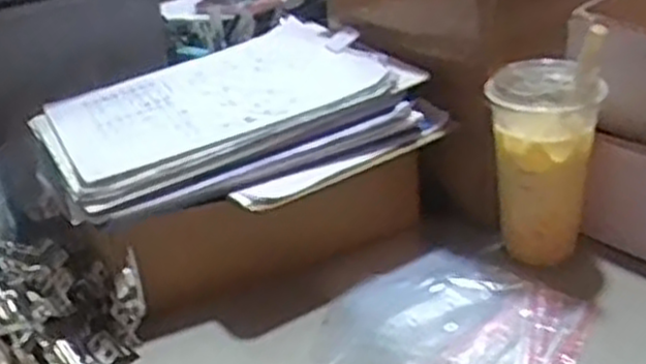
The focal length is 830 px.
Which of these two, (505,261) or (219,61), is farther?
(219,61)

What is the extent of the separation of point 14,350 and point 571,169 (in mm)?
460

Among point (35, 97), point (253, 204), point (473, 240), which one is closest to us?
point (253, 204)

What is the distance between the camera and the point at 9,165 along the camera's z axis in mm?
891

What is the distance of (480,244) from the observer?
799 mm

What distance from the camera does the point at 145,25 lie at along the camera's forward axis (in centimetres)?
91.8

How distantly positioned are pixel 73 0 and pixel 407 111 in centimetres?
37.7

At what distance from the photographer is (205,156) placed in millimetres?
678

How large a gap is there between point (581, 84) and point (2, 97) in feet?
1.896

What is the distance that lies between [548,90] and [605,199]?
13.3 centimetres

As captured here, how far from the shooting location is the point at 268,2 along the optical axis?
1.008 metres

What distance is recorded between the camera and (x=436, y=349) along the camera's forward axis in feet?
2.067

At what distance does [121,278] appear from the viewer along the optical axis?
64.5cm

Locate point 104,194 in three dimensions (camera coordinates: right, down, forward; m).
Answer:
(-0.173, 0.010, 0.651)

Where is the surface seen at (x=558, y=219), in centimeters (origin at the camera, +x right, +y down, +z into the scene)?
(19.6, 3.2, 70.5)

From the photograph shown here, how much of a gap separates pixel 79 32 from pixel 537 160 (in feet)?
1.628

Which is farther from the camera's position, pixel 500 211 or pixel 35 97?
pixel 35 97

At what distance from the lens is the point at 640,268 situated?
2.322 feet

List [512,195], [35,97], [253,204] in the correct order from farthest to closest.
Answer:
1. [35,97]
2. [512,195]
3. [253,204]

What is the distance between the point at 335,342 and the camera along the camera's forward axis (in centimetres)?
65.6

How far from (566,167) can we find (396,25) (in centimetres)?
23.1

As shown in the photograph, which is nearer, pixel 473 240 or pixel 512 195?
pixel 512 195

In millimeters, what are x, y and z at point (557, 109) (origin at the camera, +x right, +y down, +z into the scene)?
(182, -57, 658)
